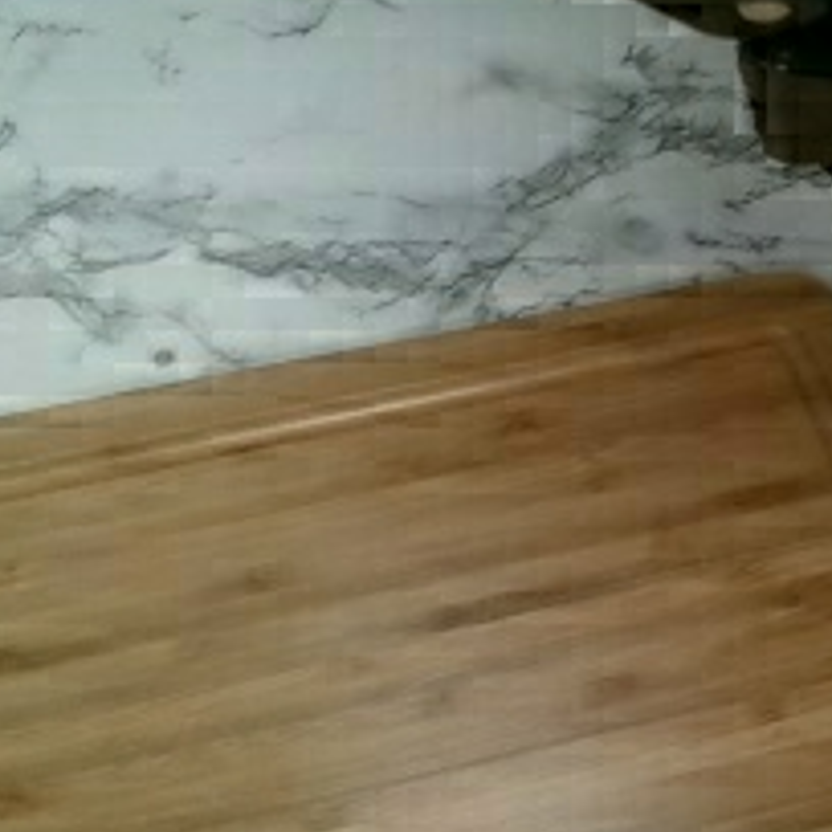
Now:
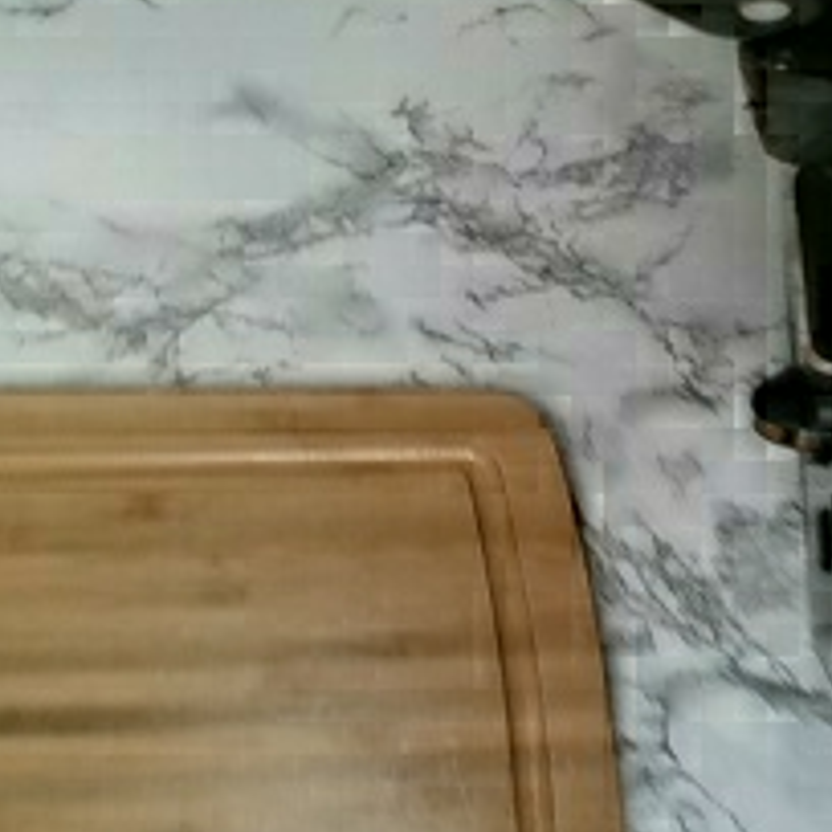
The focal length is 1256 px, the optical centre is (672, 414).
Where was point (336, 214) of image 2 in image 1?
[597, 156]
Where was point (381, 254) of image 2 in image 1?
[643, 183]
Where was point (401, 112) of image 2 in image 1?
[630, 58]
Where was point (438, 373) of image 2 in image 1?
[716, 274]
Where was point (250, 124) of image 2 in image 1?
[504, 94]
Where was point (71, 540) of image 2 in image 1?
[462, 459]
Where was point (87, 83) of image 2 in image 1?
[356, 85]
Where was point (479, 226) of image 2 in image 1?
[720, 143]
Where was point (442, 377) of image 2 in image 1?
[720, 277]
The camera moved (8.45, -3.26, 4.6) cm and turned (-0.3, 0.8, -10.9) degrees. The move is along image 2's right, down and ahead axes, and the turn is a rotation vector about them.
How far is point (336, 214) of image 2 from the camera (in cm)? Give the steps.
Same point in image 1: (597, 156)
Lens distortion: small
Corrected for the turn = (597, 156) rotated by (0.3, -0.8, 10.9) degrees = (630, 138)
Disparity in x = 630 - 336 = 294 px
Pixels from centre = 630 - 672 = -42 px
Depth = (focal length · move right - pixels from centre · move ahead) / disparity = (1256 · 8.45 - (-42) · 4.6) / 294 = (10613.2 - (-193.2)) / 294 = 10806.4 / 294 = 36.8 cm
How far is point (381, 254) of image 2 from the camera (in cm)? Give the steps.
Same point in image 1: (643, 183)
Lens distortion: small
Corrected for the turn = (643, 183) rotated by (0.3, -0.8, 10.9) degrees = (670, 173)
Disparity in x = 670 - 381 = 289 px
Pixels from centre = 670 - 672 = -2 px
Depth = (focal length · move right - pixels from centre · move ahead) / disparity = (1256 · 8.45 - (-2) · 4.6) / 289 = (10613.2 - (-9.2)) / 289 = 10622.4 / 289 = 36.8 cm
